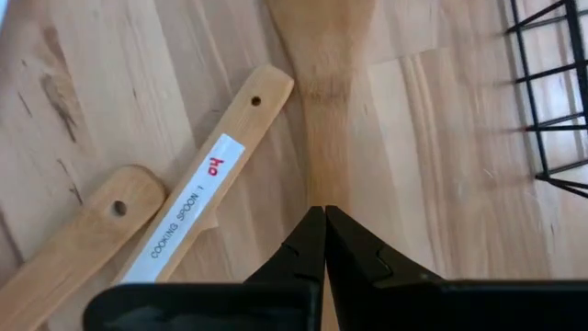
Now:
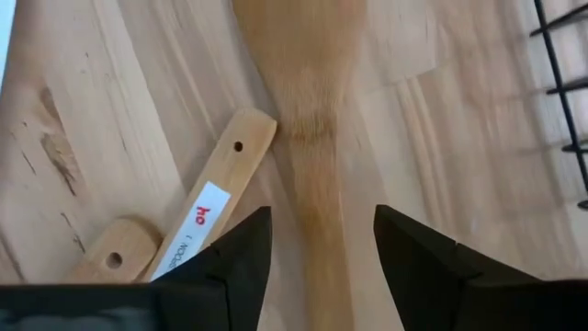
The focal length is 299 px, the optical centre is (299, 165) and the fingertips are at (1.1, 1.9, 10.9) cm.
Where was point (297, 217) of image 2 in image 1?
[306, 173]
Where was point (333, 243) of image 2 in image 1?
[339, 197]
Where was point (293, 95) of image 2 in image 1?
[312, 56]
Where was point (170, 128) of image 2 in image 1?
[184, 79]
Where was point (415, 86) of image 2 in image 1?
[417, 62]
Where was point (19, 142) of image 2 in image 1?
[16, 81]
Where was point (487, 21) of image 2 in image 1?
[480, 11]
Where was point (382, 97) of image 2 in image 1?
[388, 68]
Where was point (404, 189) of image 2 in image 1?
[403, 154]
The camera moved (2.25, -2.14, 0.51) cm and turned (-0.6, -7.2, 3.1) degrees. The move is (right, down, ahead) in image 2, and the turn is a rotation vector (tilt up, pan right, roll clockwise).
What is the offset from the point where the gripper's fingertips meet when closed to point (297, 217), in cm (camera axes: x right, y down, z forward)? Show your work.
Match in image 1: (306, 173)
Lens distortion: small
Without the rotation = (306, 173) rotated by (0.6, 7.2, -3.1) degrees = (344, 169)
Disparity in y = 169 - 217 = -48 px
Pixels from centre = 169 - 165 = 4 px
Depth = (focal length * move down - pixels from centre * move ahead) / disparity = (299 * (-2.14) - 4 * 0.51) / (-48) = (-639.86 - 2.04) / (-48) = -641.9 / (-48) = 13.4 cm
Right of the camera = (x - centre x) * depth / focal length = (297 - 299) * 13.4 / 299 = -0.1 cm
Down from the camera = (y - centre y) * depth / focal length = (217 - 165) * 13.4 / 299 = 2.3 cm
Offset = (right, down, depth) - fingertips = (-0.1, 2.3, 13.4) - (1.1, 1.9, 10.9) = (-1.2, 0.4, 2.5) cm
Between the fingers? no
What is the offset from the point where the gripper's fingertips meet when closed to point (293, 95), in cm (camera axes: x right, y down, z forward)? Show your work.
Match in image 1: (312, 56)
Lens distortion: small
Without the rotation = (312, 56) rotated by (0.6, 7.2, -3.1) degrees = (344, 49)
Disparity in x = 344 - 293 = 51 px
Pixels from centre = 344 - 299 = 45 px
Depth = (focal length * move right - pixels from centre * move ahead) / disparity = (299 * 2.25 - 45 * 0.51) / 51 = (672.75 - 22.95) / 51 = 649.8 / 51 = 12.7 cm
Right of the camera = (x - centre x) * depth / focal length = (293 - 299) * 12.7 / 299 = -0.3 cm
Down from the camera = (y - centre y) * depth / focal length = (95 - 165) * 12.7 / 299 = -3.0 cm
Offset = (right, down, depth) - fingertips = (-0.3, -3.0, 12.7) - (1.1, 1.9, 10.9) = (-1.4, -4.9, 1.8) cm
Between the fingers? no
